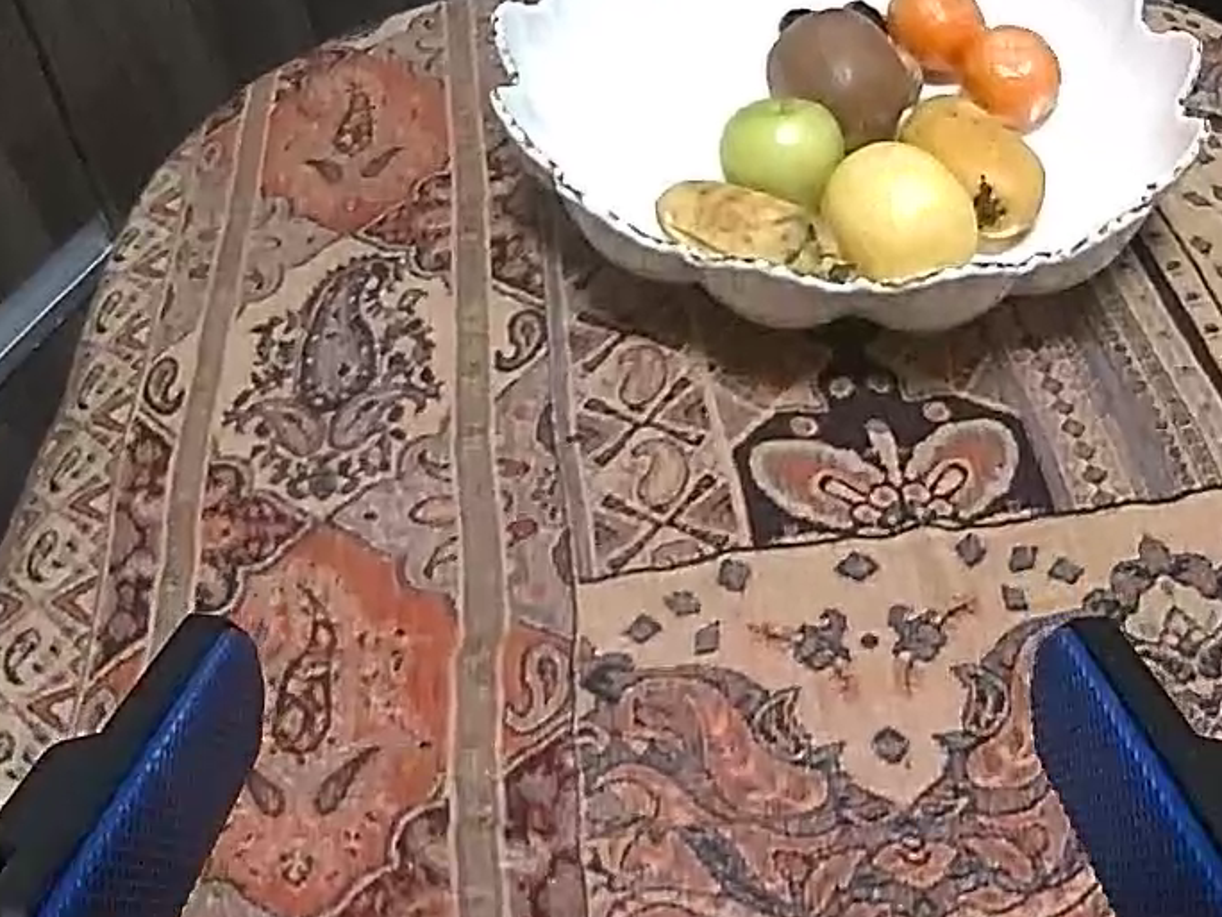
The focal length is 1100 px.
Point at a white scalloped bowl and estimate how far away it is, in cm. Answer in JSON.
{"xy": [606, 49], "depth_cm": 47.3}
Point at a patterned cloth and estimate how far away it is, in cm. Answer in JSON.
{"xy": [751, 692], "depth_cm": 30.4}
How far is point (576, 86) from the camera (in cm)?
45.0
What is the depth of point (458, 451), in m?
0.37
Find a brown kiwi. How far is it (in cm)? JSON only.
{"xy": [842, 68], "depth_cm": 42.9}
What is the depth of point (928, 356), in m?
0.39
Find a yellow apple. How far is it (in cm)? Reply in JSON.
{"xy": [895, 208], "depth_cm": 36.5}
